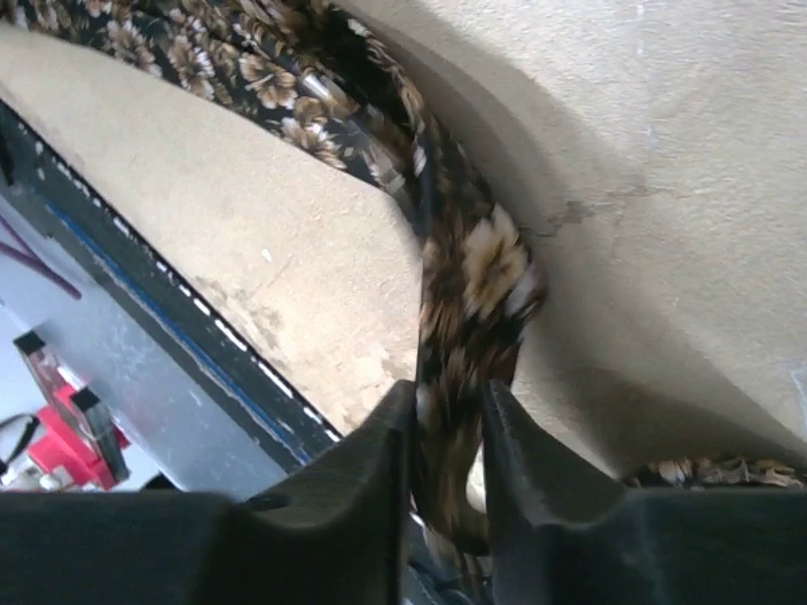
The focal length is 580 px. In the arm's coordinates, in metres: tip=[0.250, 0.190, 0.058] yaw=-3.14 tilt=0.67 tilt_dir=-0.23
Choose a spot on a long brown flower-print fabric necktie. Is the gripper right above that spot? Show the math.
Long brown flower-print fabric necktie: at (280, 59)
Going straight down, the gripper lands at: (507, 332)
Offset right in the image ~ -0.087 m
Offset up in the image ~ 0.056 m
Image right, in the arm's axes = (cos(yaw), sin(yaw)) = (cos(-3.14), sin(-3.14)) = (-1.000, -0.002)
Image up, in the arm's axes = (-sin(yaw), cos(yaw)) = (0.002, -1.000)
Move = offset right * image right + offset up * image up = -0.087 * (-1.000, -0.002) + 0.056 * (0.002, -1.000) = (0.087, -0.056) m
New position = tip + move = (0.250, 0.190) + (0.087, -0.056) = (0.337, 0.134) m
Length of the move = sqrt(0.087**2 + (-0.056)**2) = 0.103 m
Lined up (within 0.02 m)? 0.103 >= 0.02, so no
